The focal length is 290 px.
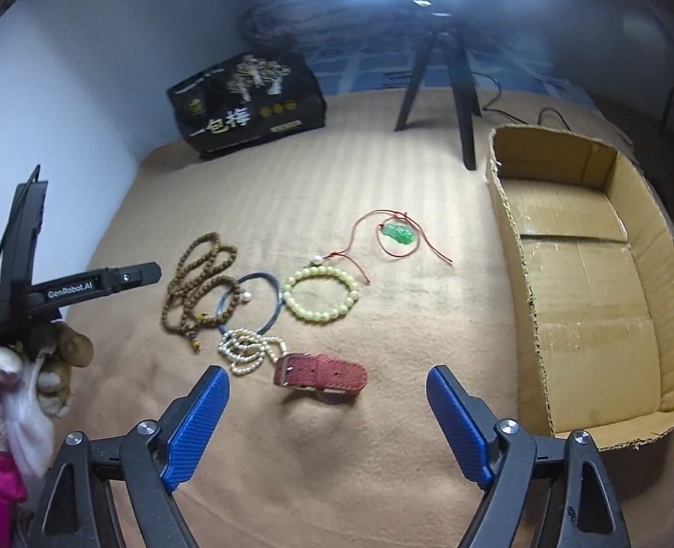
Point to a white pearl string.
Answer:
(246,348)

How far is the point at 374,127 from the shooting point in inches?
14.14

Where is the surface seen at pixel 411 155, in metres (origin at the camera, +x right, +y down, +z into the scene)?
(0.088, -0.141, 0.309)

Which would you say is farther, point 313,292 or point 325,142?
point 325,142

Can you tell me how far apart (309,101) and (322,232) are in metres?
0.225

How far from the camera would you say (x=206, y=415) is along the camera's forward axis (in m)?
0.085

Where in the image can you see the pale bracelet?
(322, 294)

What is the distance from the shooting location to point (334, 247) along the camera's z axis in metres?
0.264

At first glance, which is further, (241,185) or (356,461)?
(241,185)

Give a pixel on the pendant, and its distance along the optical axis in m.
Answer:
(398, 233), 0.250 m

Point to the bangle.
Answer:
(251,302)

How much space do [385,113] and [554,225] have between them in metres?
0.287

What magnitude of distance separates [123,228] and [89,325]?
201 mm

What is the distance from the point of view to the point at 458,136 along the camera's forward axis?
0.311m

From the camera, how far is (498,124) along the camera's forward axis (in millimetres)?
308

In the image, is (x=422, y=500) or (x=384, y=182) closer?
(x=422, y=500)

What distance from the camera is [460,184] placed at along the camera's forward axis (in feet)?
0.878

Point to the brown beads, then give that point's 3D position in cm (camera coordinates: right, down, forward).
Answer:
(199, 279), at (-15.0, 0.5, 28.6)

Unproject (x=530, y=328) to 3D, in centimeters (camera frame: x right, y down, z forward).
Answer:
(10.6, 2.8, 12.8)

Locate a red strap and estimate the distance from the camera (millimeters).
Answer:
(320, 374), 152 millimeters

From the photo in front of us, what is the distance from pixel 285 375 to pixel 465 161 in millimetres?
284

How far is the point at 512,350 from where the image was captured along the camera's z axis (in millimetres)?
172

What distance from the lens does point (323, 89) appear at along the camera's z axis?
504 mm
